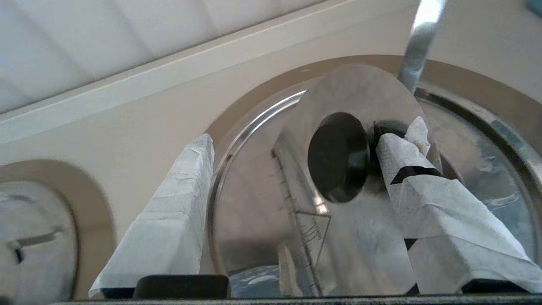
The estimated depth of pixel (178,76) from the camera is 0.296 meters.
Of the pair pixel (69,36) and the lid located at (254,203), the one farther out is pixel (69,36).
Seen from the camera, pixel (150,229) lies at a depth of 0.066 meters.
The actual distance between the lid located at (254,203) and pixel (226,149) is close to 0.056 meters.
